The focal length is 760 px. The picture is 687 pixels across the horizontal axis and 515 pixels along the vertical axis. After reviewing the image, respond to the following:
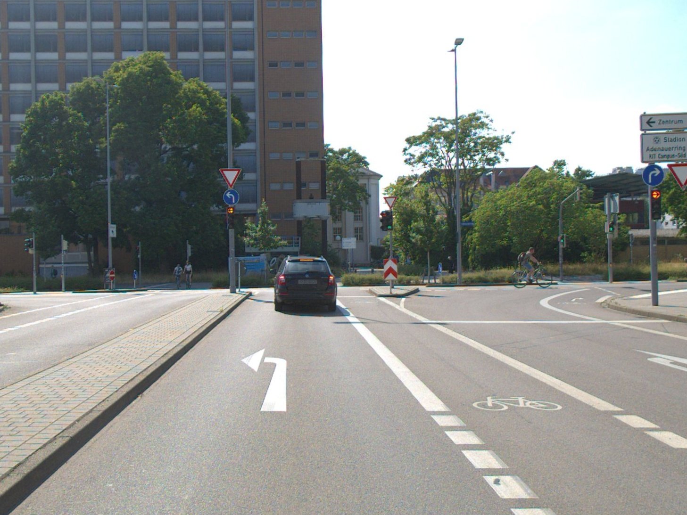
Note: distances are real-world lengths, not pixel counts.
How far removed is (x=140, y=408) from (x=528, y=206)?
175ft

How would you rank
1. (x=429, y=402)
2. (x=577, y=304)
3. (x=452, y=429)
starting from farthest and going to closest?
(x=577, y=304) → (x=429, y=402) → (x=452, y=429)

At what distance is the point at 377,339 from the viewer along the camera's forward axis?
13.8 metres

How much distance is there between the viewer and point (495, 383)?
30.2ft

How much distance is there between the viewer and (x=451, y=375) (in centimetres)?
981

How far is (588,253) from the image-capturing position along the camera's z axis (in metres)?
70.2

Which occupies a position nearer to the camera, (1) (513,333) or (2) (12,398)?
(2) (12,398)

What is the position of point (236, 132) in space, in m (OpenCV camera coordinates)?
(-9.97, -11.07, 70.43)

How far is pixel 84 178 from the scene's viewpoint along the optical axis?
6383 cm

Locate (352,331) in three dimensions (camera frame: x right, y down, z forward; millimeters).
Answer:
(181, 1411, 15143)

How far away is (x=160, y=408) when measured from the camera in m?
7.46

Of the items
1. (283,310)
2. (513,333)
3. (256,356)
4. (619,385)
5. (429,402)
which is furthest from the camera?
(283,310)

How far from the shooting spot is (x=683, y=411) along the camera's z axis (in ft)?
25.1

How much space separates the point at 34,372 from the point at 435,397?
533 centimetres

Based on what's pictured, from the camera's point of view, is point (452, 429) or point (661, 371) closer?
point (452, 429)

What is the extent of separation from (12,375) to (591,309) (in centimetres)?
1671

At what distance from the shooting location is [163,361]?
32.8 ft

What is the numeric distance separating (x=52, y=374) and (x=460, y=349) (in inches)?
255

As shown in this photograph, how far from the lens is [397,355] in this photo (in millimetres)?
11662

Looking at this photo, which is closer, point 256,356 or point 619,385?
point 619,385

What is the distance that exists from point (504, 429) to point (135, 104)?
65.4 metres

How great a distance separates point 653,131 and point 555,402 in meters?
15.9

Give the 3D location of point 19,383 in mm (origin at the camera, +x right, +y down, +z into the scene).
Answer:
(-3523, 1306, 8154)
